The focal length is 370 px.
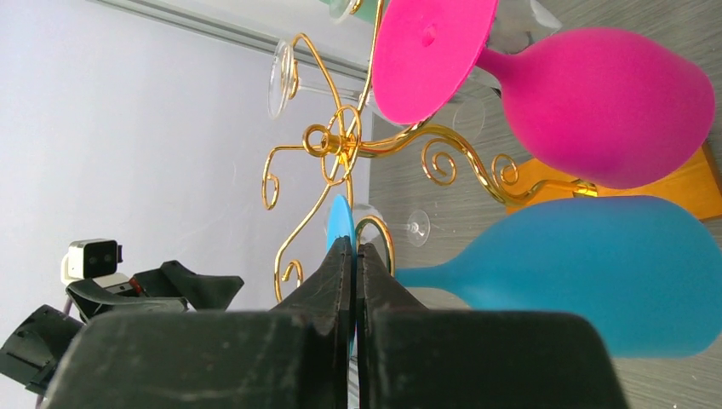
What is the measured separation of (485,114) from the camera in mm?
567

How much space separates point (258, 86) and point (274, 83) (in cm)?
55.5

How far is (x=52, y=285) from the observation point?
2.080 ft

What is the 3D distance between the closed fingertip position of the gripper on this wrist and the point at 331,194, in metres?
0.765

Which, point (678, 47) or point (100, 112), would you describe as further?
point (100, 112)

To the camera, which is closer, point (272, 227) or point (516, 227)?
point (516, 227)

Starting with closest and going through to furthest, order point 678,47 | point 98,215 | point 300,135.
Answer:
point 678,47 < point 98,215 < point 300,135

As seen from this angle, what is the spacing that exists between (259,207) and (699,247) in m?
0.764

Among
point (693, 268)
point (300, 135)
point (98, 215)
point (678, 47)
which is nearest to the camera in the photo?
point (693, 268)

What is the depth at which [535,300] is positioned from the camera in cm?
15.2

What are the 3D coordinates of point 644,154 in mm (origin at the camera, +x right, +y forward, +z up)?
(145, 187, 26)

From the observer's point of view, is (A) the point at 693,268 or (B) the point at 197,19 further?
(B) the point at 197,19

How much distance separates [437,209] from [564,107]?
47.8cm

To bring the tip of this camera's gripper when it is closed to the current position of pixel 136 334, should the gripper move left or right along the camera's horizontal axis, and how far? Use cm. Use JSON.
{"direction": "left", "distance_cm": 1.7}

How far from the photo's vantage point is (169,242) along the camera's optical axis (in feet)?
2.387

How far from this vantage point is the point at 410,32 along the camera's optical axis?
15.4 cm

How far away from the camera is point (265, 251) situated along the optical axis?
81.7 centimetres

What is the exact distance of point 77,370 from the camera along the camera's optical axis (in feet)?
0.102

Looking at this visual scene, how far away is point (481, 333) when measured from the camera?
3.3cm

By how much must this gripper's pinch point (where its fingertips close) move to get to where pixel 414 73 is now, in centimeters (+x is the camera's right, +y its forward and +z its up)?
(2.4, 0.0, 7.1)

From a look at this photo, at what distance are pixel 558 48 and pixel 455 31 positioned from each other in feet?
0.231

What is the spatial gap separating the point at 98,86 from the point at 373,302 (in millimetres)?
825

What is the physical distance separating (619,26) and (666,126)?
0.998 feet

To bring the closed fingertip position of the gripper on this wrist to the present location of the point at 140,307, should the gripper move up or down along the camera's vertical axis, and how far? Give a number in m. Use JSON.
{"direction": "down", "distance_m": 0.077}

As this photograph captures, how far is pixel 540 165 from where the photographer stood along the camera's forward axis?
45.3 cm

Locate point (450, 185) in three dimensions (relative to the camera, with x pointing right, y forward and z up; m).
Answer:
(0.147, 0.620, 0.034)

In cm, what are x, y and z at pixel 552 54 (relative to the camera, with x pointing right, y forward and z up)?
(8.7, 16.9, 7.0)
